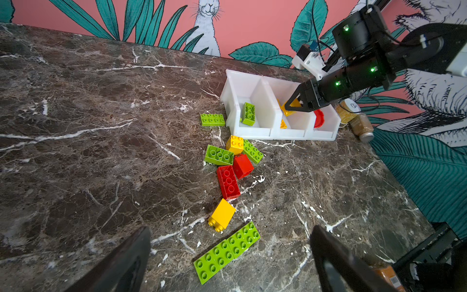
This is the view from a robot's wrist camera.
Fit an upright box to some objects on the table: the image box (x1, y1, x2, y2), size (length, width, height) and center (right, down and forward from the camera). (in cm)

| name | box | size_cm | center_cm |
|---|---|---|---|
| red toy brick | [233, 154, 254, 179] | [4.3, 3.6, 3.1] | [1.7, 4.7, 37.9] |

